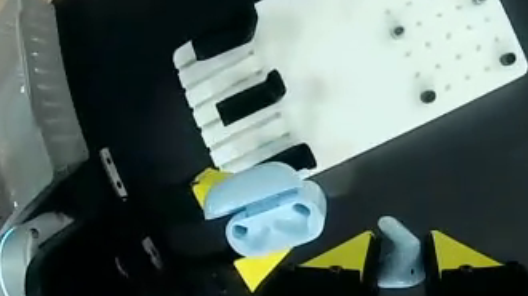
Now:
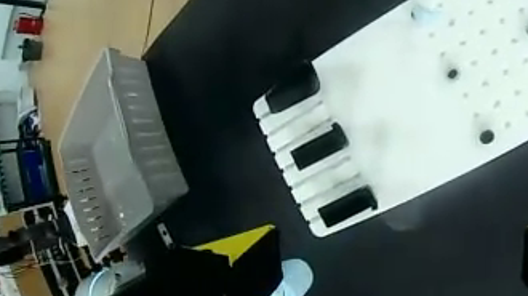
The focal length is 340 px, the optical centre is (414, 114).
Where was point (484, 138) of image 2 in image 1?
[424, 97]
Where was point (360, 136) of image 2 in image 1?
[295, 90]
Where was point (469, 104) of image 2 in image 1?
[411, 63]
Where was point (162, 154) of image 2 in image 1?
[63, 112]
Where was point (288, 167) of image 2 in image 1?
[209, 124]
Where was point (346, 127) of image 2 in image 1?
[283, 76]
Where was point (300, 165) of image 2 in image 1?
[225, 120]
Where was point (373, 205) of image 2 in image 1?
[311, 163]
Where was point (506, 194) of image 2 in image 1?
[443, 156]
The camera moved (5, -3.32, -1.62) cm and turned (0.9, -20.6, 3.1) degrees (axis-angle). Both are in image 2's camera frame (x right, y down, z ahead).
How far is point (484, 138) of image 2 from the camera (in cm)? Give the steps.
Same point in image 1: (424, 97)
Lens distortion: small
Corrected for the turn = (424, 97) rotated by (-0.9, 20.6, -3.1) degrees = (552, 97)
Shift in x = 552 − 484 = 68 px
Pixels from centre = 552 − 414 = 138 px
Depth = (focal length × move right − pixels from centre × move ahead) ÷ shift = (340 × 5 − 138 × (-1.62)) ÷ 68 = (1700 − (-223.56)) ÷ 68 = 1923.56 ÷ 68 = 28.3 cm
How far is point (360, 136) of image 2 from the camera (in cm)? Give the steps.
Same point in image 1: (295, 90)
Lens distortion: too large to triangulate
Estimated depth ≈ 30.9 cm
